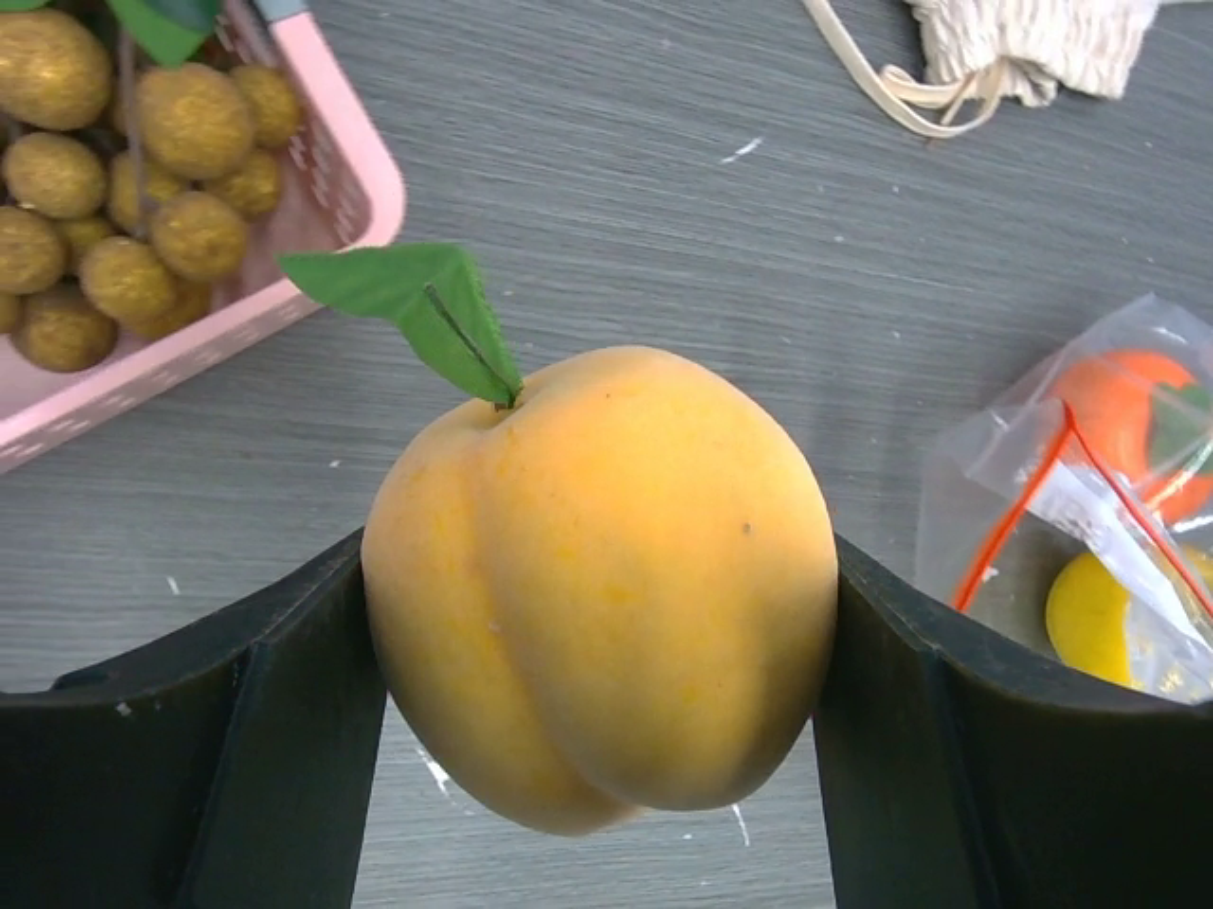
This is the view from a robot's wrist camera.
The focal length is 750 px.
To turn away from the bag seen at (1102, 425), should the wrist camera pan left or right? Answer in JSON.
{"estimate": "left"}
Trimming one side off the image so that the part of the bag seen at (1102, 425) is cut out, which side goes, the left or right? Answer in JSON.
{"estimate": "right"}
